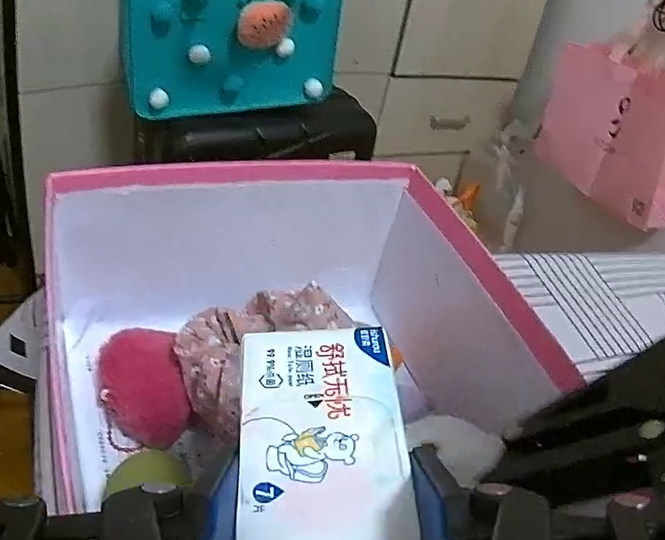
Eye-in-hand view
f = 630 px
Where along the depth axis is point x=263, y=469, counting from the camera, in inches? Approximately 5.5 inches.
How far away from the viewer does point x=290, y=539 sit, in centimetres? Roughly 12.7 centimetres from the viewpoint.
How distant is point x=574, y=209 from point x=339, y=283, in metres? Just about 0.982 metres.
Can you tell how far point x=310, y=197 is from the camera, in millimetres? 347 millimetres or so.
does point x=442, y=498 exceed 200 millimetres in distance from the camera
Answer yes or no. no
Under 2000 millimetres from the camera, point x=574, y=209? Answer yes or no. yes
